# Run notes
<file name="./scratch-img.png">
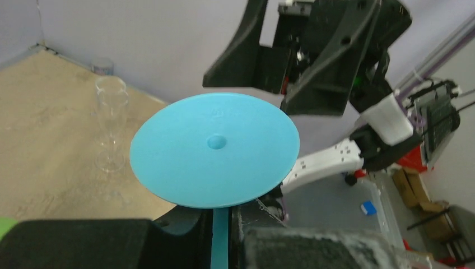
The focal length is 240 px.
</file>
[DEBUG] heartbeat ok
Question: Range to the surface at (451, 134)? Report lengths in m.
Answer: 0.688

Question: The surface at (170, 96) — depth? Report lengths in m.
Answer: 0.837

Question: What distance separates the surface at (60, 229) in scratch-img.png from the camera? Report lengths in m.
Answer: 0.033

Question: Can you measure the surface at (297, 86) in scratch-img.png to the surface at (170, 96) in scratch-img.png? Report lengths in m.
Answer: 0.726

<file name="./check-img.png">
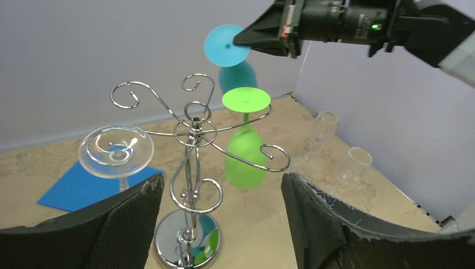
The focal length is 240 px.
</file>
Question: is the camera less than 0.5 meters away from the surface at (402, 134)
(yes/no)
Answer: no

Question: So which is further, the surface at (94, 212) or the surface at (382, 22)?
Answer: surface at (382, 22)

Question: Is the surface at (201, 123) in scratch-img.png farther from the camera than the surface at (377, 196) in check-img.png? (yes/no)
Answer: no

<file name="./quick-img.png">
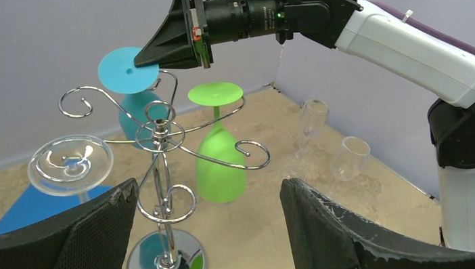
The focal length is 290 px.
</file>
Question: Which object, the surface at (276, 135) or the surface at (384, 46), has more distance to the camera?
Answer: surface at (276, 135)

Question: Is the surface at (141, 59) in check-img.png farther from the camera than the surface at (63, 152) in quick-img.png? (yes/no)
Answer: yes

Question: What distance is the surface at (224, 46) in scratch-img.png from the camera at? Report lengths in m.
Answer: 0.679

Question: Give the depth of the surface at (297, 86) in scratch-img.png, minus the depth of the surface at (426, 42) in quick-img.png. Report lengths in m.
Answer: -0.156

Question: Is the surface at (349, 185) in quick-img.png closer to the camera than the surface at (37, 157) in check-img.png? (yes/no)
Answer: no

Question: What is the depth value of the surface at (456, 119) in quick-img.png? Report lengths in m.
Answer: 0.364

